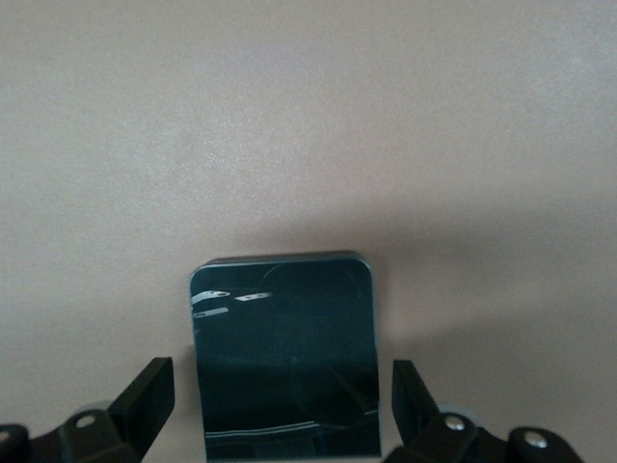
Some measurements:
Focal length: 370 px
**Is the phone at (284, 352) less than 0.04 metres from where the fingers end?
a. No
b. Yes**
b.

